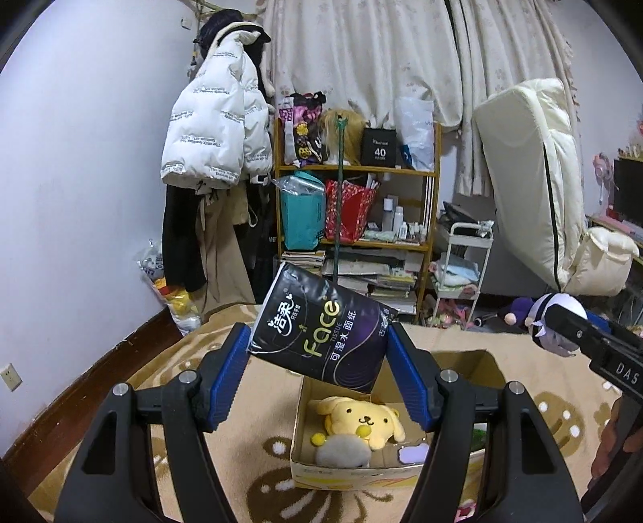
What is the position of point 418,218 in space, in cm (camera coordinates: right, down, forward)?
(51.7, -22.6, 119.4)

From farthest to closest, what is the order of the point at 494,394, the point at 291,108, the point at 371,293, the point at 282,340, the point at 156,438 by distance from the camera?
the point at 371,293 → the point at 291,108 → the point at 156,438 → the point at 282,340 → the point at 494,394

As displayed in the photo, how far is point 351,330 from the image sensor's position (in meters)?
0.109

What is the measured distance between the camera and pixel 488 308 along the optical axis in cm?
125.6

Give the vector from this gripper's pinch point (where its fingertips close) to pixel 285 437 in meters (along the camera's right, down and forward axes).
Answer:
(-0.043, 0.196, 0.138)

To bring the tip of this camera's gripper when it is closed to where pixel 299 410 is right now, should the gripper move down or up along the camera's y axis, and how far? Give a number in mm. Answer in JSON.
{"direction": "down", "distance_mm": 106}

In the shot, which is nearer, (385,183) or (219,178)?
(219,178)

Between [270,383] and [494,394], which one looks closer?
[494,394]

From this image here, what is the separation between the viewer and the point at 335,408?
27.0 centimetres

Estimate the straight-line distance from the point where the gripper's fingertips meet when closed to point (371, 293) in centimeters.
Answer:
108.7

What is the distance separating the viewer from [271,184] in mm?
1179

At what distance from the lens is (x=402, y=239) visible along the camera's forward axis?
3.584 ft

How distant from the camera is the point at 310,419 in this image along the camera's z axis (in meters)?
0.288

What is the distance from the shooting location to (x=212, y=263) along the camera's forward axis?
1061 millimetres

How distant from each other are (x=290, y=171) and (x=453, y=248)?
84.9 centimetres

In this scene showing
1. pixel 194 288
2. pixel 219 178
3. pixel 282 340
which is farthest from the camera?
pixel 194 288

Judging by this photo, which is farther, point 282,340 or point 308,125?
point 308,125

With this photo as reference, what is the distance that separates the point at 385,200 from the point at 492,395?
1.078 metres

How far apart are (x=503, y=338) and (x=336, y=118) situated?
998mm

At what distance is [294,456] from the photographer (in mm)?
165

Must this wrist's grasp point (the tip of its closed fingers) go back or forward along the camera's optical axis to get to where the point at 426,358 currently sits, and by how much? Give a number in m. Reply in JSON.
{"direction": "back", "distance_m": 0.042}

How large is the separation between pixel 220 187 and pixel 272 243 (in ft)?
1.268

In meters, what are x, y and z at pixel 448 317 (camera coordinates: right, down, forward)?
(0.625, 0.261, 1.049)

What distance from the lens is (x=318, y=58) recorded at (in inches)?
37.17

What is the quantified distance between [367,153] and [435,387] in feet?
3.355

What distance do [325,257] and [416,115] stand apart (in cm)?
76.0

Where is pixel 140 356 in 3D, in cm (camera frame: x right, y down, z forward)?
(-88.4, 46.9, 94.1)
